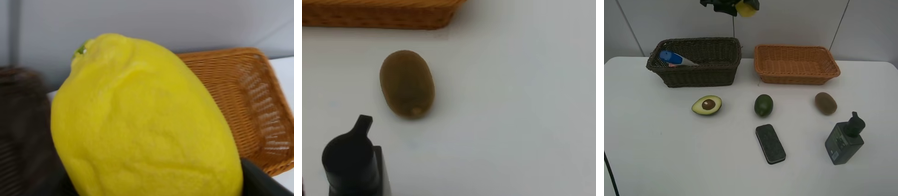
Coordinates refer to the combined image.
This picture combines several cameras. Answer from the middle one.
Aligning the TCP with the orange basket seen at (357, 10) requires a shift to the left.
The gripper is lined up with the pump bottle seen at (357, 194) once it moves 2.6 inches to the left and 3.8 inches down.
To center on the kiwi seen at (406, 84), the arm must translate left.
